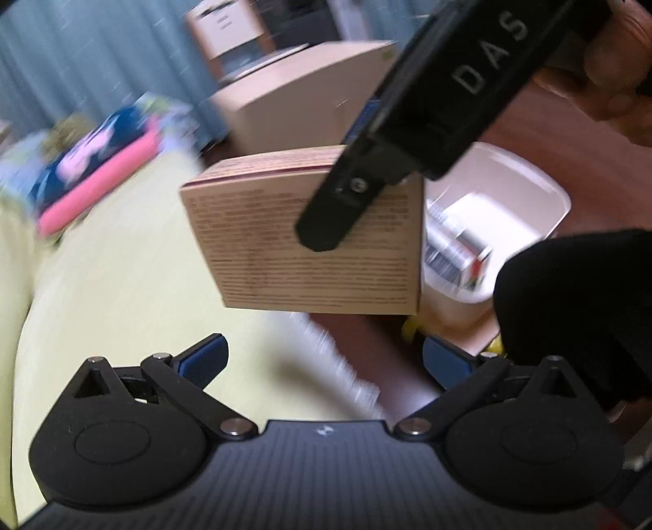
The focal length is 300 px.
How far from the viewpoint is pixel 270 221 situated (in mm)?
123

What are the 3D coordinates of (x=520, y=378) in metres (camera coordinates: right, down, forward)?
(0.062, 0.037, 0.078)

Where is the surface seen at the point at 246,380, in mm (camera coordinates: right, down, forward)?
(-65, 97, 234)

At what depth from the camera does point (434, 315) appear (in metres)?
0.400

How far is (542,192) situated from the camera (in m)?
0.394

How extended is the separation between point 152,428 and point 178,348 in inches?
9.49

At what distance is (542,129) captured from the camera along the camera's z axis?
941 mm

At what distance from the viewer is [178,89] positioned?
4.528ft

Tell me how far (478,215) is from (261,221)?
1.716 ft

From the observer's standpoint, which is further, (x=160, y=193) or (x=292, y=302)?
(x=160, y=193)

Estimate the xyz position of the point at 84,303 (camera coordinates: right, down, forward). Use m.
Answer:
(-0.381, 0.065, 0.369)

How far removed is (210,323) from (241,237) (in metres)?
0.180

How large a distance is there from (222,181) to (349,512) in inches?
4.73

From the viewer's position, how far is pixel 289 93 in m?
0.541

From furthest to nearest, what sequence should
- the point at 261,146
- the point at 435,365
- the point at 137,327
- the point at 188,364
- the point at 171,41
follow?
1. the point at 171,41
2. the point at 261,146
3. the point at 137,327
4. the point at 435,365
5. the point at 188,364

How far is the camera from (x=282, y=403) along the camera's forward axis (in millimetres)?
221

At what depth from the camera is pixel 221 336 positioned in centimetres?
13.4

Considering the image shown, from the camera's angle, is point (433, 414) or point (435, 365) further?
point (435, 365)

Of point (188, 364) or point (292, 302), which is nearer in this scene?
point (188, 364)

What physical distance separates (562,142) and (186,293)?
4.372ft

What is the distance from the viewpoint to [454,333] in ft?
1.262

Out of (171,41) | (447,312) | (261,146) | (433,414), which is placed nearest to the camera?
(433,414)

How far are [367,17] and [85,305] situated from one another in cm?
231.0
